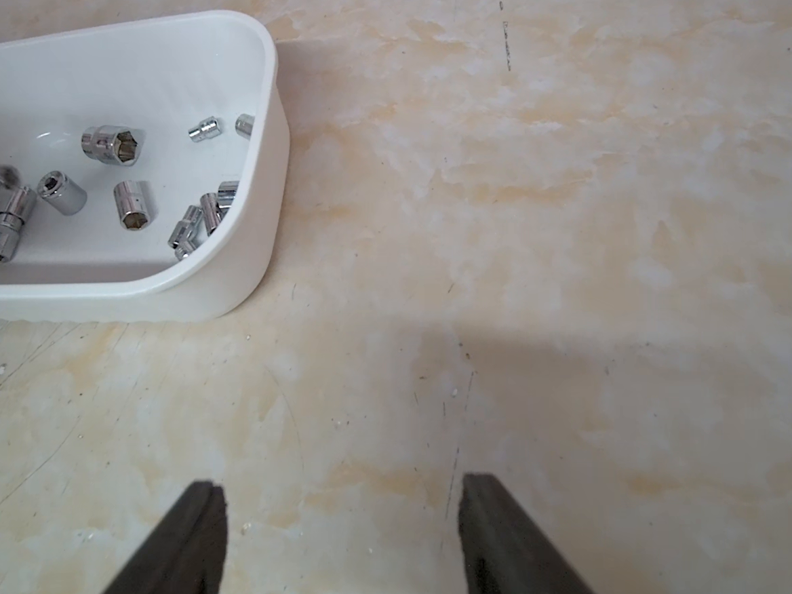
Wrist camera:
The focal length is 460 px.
Q: How far in front of the tool tip does the slim chrome socket near [63, 194] sit along the gripper's axis, ignoring sideways offset?
A: 21.7 cm
Q: lateral delta fingertips to the slim chrome socket near [63, 194]
A: 18.0 cm to the left
